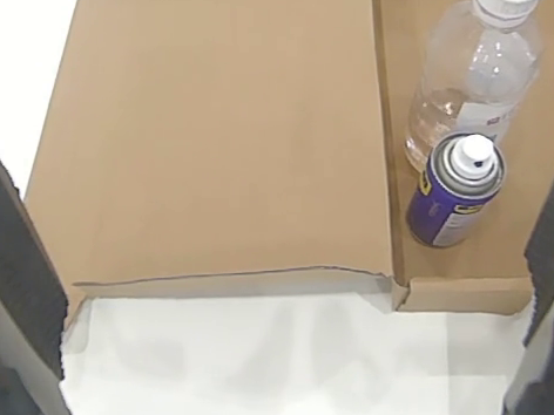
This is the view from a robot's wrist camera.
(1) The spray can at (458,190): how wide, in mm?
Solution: 39 mm
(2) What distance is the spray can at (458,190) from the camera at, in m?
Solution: 0.315 m
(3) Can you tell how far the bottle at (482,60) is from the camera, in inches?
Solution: 11.9 in
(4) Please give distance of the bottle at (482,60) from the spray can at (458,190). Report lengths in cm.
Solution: 7.3 cm
